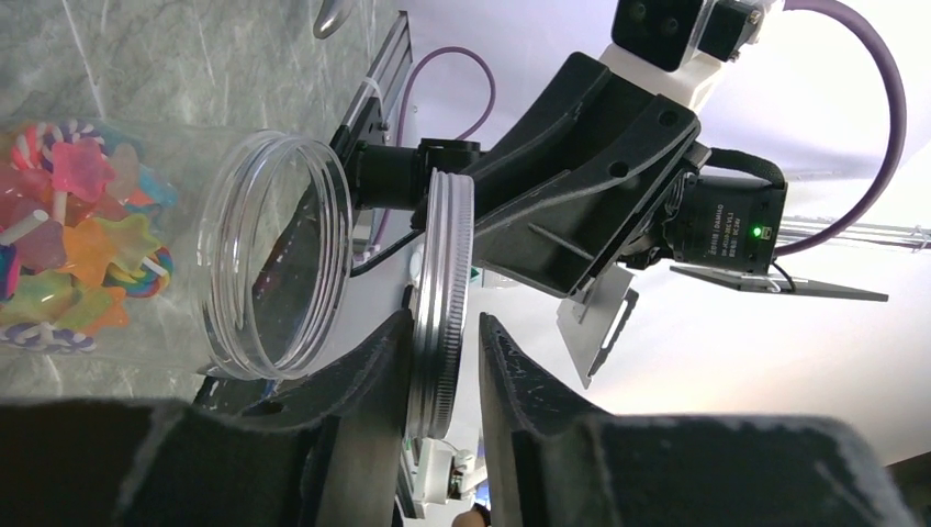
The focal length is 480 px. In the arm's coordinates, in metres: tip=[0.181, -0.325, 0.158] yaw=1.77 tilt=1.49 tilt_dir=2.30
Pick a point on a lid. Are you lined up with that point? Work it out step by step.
Lid: pixel (441, 296)
Spot straight below the gripper: (22, 297)
Gap right in the image ≈ -0.025 m (measured parallel to the ground, though from here the point appears right of the landing spot)
Gap up in the image ≈ 0.020 m
Image right, in the arm's axes = (cos(yaw), sin(yaw)) = (cos(1.77), sin(1.77)) = (-0.198, 0.980)
Image up, in the arm's axes = (-sin(yaw), cos(yaw)) = (-0.980, -0.198)
Move = gap right · image right + gap up · image up = -0.025 · (-0.198, 0.980) + 0.020 · (-0.980, -0.198) = (-0.015, -0.028) m
Target = tip + move = (0.181, -0.325) + (-0.015, -0.028) = (0.166, -0.353) m
Length of the move = √((-0.015)² + (-0.028)²) = 0.032 m
Lined up (within 0.02 m)? 0.032 ≥ 0.02, so no
